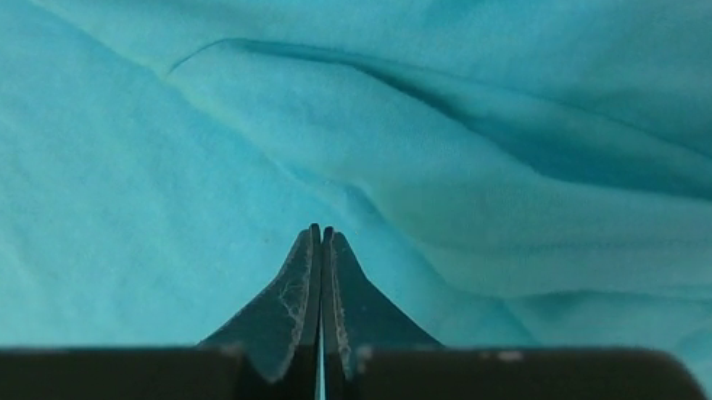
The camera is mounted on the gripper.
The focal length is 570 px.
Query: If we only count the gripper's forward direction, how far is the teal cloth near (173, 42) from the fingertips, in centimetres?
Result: 5.9 centimetres ahead.
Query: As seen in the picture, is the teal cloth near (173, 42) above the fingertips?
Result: Yes.
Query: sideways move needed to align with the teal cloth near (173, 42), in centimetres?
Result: 4.5 centimetres left or so.
